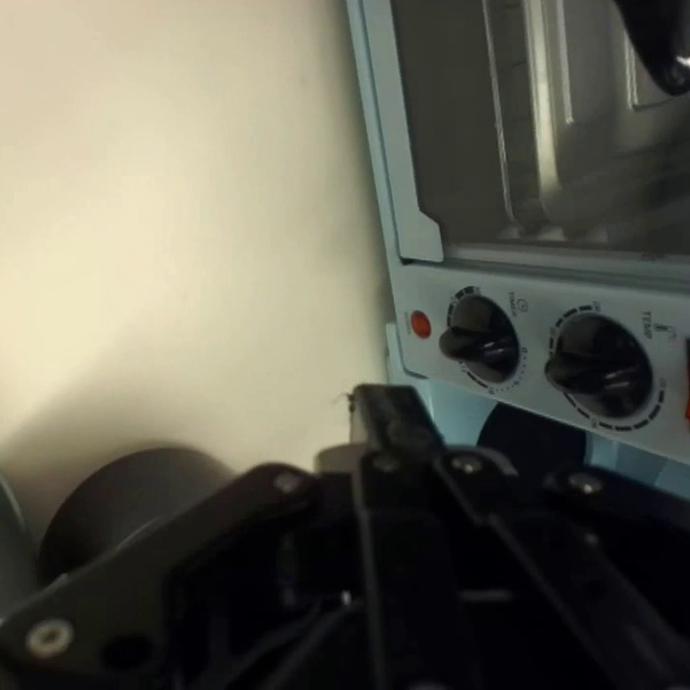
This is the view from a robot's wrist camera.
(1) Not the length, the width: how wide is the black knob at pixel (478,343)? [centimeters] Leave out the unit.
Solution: 2.8
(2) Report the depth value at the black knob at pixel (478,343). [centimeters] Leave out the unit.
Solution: 30.0
